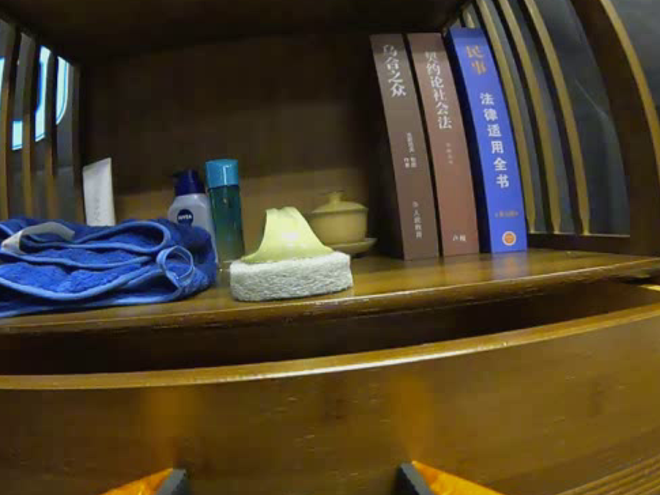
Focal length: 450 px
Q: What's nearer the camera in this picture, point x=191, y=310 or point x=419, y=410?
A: Point x=419, y=410
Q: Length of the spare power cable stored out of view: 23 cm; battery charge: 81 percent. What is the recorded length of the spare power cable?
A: The recorded length of the spare power cable is 23 cm.
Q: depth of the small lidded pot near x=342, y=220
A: 485 mm
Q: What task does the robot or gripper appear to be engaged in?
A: Possibly tidying or wiping a shelf.
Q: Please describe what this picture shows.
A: The picture shows a brown wooden shelf holding a blue cloth, several toiletry containers, a pale yellow and white scrubber, a small lidded vessel and three upright books, with orange-tipped gripper fingers at the lower edge.
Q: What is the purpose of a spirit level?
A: A spirit level is used to check whether a surface is perfectly horizontal or vertical.
